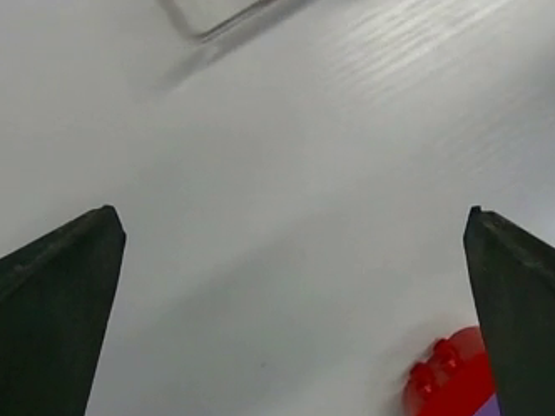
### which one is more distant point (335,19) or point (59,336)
point (335,19)

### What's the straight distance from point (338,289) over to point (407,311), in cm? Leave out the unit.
3.5

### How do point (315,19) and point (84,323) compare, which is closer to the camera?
point (84,323)

